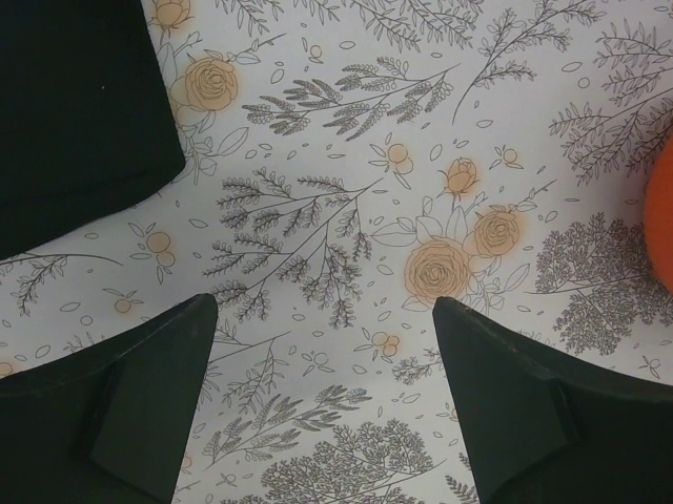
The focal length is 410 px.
- How far should the end effector advance along its axis to be level with the black cloth located at (89,146)? A rough figure will do. Write numbers in words.
- Three inches.
- sideways move needed to align with the black cloth located at (89,146)? A rough figure will do. Write numbers in words.
- Four inches left.
